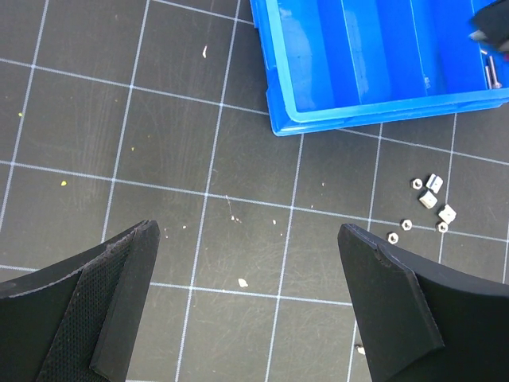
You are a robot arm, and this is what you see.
If every pixel's x were replaced by width minus x, which side would the bright blue rectangular plastic tray at (351,63) land on, right or left?
Answer:
Left
To slide the bright blue rectangular plastic tray at (351,63) to the horizontal centre of the photo, which way should it move, right or left?
Answer:
Left
